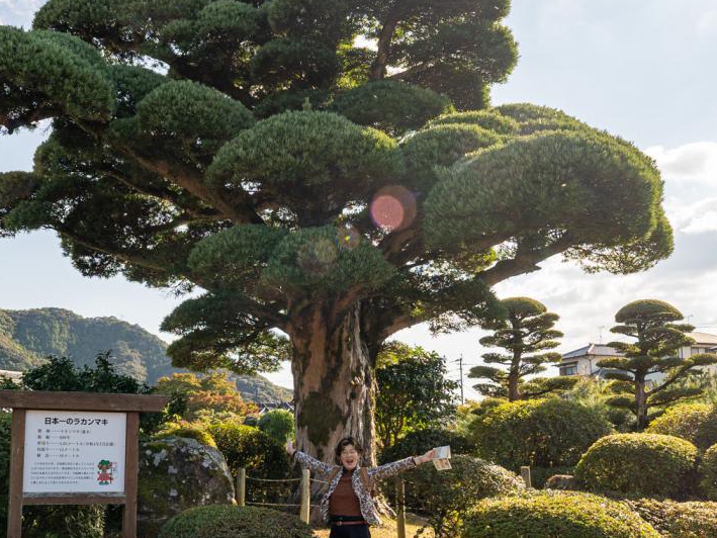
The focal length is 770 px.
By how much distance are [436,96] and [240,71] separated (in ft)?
9.05

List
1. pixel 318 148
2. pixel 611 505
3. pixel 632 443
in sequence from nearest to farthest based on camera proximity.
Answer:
pixel 611 505, pixel 318 148, pixel 632 443

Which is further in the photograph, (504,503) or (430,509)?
(430,509)

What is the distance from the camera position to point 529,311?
20.6 meters

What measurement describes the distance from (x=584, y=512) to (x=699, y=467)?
4.44 metres

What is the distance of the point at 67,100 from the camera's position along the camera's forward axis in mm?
7834

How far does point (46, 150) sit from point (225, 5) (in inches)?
114

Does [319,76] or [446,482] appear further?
[319,76]

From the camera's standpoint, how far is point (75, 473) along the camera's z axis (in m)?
5.63

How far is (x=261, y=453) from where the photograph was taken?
41.7ft

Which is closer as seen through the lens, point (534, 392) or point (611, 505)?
point (611, 505)

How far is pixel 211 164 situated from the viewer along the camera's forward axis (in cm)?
860

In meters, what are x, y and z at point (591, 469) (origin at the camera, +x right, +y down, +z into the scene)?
(2.93, 2.63, 10.22)

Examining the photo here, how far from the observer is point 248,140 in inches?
321

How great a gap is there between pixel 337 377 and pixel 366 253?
2.45m

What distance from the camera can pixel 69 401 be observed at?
18.5 ft

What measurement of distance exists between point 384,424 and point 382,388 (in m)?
0.64

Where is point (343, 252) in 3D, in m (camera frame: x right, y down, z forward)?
(-0.20, -0.14, 8.09)

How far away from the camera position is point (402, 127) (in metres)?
11.0

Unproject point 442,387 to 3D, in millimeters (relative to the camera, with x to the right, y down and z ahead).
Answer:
(1443, 2187, 14129)

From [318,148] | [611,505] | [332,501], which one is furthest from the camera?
[318,148]

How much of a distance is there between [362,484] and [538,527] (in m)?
1.48

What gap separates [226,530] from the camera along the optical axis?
501 cm
